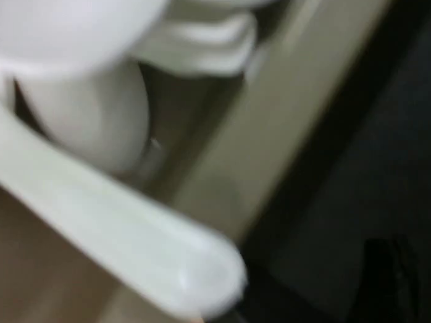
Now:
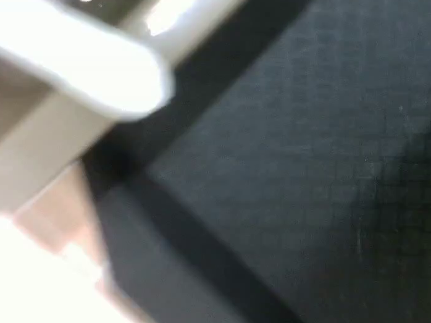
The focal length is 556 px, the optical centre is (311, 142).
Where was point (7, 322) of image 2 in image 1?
out of view
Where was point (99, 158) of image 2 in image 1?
hidden
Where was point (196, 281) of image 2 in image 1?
out of view
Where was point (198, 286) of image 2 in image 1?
out of view
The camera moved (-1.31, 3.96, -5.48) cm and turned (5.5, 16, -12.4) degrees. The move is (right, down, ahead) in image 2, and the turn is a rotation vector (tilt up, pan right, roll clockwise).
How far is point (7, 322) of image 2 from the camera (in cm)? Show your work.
In image 1: out of view, so can't triangulate
Depth by eye ~ 23.2 cm
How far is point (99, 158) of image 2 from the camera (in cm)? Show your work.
In image 1: hidden, so can't triangulate
Depth by eye ~ 22.7 cm
